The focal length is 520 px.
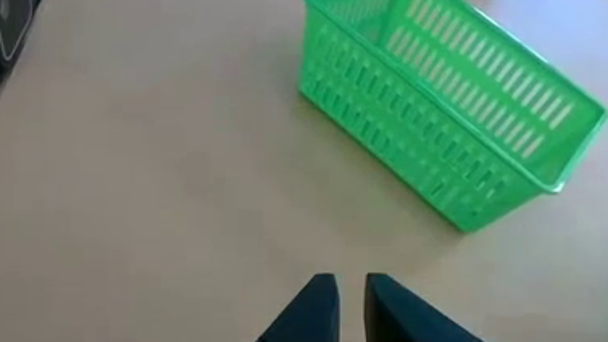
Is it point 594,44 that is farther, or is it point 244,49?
point 594,44

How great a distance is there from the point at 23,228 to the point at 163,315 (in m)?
0.061

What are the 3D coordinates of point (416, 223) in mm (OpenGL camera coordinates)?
(57, -27, -263)

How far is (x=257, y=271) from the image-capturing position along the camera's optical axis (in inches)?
8.40

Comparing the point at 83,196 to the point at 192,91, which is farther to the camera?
the point at 192,91

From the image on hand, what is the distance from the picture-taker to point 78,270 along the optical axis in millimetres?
188

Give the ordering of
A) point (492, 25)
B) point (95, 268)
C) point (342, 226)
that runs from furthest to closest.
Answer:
point (492, 25)
point (342, 226)
point (95, 268)

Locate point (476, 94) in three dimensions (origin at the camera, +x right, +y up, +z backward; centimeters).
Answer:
(10.6, 4.7, -32.6)

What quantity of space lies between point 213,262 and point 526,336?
150 mm

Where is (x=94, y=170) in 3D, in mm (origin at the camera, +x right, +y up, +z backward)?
(-87, 0, -220)

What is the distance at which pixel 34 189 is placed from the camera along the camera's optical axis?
20.5cm

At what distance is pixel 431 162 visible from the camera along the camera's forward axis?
10.08 inches

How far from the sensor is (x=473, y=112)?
33.0 centimetres

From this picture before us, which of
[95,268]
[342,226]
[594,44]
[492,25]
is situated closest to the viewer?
[95,268]

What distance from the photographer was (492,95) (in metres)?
0.320

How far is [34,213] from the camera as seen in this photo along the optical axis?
0.649ft

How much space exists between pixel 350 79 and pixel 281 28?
0.092 m

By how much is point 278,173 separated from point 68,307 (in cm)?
11.2

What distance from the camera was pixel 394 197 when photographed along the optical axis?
270 mm

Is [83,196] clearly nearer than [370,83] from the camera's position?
Yes

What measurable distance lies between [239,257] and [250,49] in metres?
0.144

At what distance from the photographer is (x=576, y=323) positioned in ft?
0.840

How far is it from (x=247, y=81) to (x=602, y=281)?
8.89 inches
